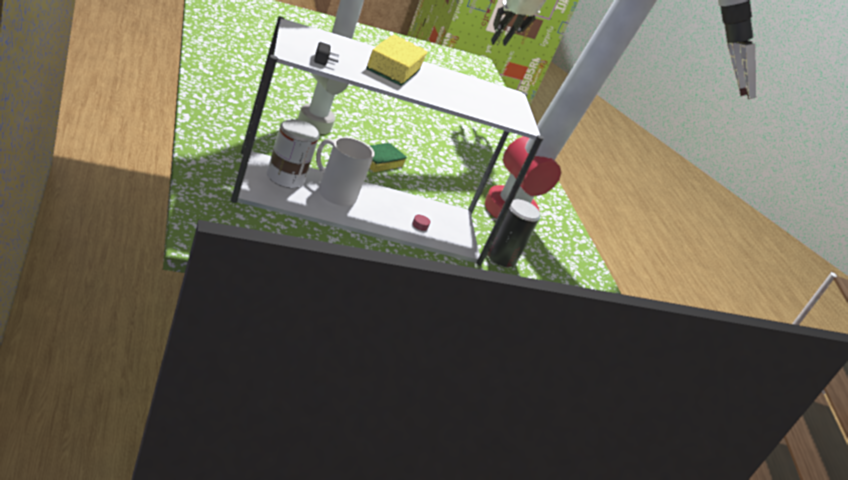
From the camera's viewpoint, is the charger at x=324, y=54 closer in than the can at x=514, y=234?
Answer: yes
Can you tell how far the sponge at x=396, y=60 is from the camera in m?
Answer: 1.46
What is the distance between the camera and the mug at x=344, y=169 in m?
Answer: 1.60
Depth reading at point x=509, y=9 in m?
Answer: 1.95
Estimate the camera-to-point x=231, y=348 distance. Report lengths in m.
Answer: 1.00
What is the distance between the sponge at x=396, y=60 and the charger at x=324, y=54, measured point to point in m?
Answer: 0.12
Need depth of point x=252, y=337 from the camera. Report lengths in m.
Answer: 1.00
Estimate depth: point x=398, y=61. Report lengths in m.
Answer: 1.46
